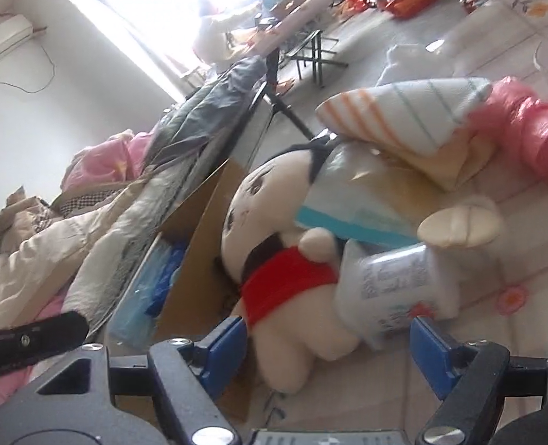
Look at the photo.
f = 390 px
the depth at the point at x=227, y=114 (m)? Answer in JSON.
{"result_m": 1.25}
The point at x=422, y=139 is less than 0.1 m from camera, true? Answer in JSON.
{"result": false}
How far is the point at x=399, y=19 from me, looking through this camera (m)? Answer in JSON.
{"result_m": 2.18}
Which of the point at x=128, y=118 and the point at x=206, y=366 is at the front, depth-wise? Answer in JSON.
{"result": "point at x=206, y=366"}
